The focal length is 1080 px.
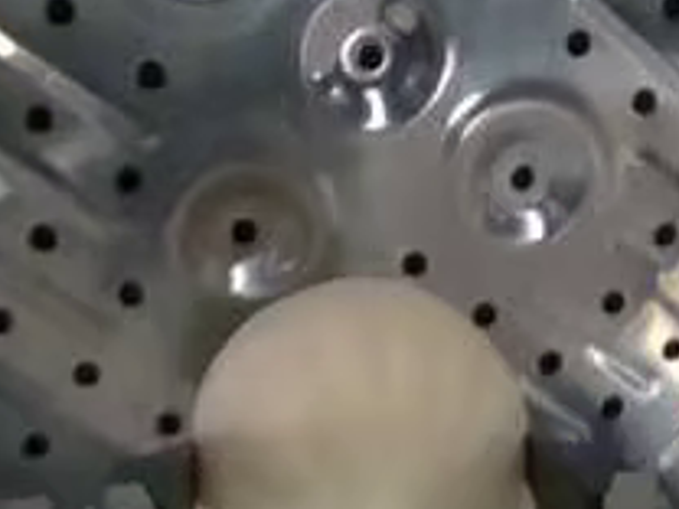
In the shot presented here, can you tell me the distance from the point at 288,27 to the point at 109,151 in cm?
5.1

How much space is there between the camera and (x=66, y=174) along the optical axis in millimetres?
250

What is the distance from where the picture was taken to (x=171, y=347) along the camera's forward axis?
26.7 centimetres

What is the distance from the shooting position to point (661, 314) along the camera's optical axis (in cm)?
29.1

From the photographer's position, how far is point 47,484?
270 millimetres

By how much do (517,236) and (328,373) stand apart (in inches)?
2.72

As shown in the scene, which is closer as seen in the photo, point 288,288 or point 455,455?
point 455,455

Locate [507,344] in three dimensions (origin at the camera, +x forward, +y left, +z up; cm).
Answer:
(28.1, -4.4, -2.3)

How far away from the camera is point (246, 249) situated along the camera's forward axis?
0.26 meters

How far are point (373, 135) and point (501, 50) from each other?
3.8 centimetres

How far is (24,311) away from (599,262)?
14.6 cm

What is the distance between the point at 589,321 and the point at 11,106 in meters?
0.16

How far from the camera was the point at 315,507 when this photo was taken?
0.23 m

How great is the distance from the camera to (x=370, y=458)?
0.23 metres

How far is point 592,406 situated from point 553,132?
0.08m

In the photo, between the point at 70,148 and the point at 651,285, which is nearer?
the point at 70,148

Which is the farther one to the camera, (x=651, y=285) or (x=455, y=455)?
(x=651, y=285)

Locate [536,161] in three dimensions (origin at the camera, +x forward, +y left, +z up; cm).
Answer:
(27.2, -5.0, 2.4)

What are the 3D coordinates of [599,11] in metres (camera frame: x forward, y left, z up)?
(0.267, -0.065, 0.061)

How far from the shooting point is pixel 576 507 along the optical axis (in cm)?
21.5

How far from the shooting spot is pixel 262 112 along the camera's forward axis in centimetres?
25.5
